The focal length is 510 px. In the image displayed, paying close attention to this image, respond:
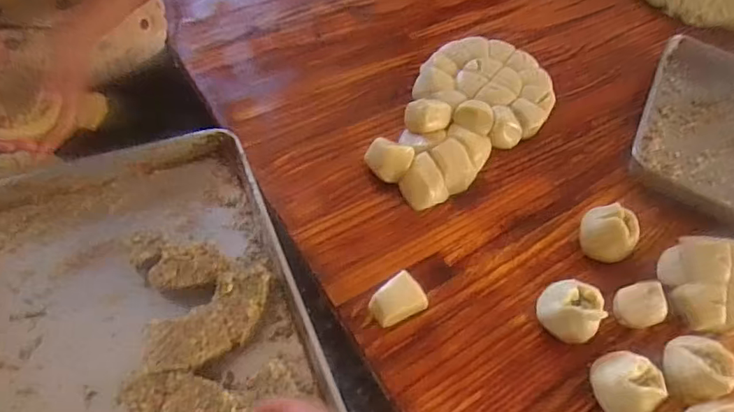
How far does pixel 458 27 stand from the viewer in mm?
998

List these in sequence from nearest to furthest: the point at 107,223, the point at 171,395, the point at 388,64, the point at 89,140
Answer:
1. the point at 171,395
2. the point at 107,223
3. the point at 89,140
4. the point at 388,64

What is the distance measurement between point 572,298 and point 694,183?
1.280 feet

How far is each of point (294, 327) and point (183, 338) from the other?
0.134 metres

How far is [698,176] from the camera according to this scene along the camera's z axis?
0.841 metres

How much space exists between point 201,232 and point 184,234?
23mm

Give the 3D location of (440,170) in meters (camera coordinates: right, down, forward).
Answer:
(0.107, -0.053, 0.742)

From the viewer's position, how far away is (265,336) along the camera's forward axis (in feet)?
2.099

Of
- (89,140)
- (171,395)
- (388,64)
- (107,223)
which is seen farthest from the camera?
(388,64)

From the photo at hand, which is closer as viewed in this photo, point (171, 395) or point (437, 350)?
point (171, 395)

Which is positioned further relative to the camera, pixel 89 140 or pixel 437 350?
pixel 89 140

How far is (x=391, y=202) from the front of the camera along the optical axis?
0.735 m

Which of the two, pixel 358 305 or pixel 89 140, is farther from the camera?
pixel 89 140

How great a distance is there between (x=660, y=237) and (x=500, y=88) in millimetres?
334

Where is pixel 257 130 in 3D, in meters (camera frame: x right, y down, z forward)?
(-0.170, -0.118, 0.787)

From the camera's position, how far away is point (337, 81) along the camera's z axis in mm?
865

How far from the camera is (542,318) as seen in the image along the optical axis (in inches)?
24.49

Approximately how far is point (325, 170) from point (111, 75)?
14.85 inches

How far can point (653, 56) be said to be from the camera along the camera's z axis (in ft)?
3.295

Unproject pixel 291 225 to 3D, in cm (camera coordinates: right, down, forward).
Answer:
(-10.2, 2.6, 68.8)

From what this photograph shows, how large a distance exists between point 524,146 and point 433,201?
8.21 inches

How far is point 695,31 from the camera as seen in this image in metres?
1.092

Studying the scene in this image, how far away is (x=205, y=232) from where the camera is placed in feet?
2.342
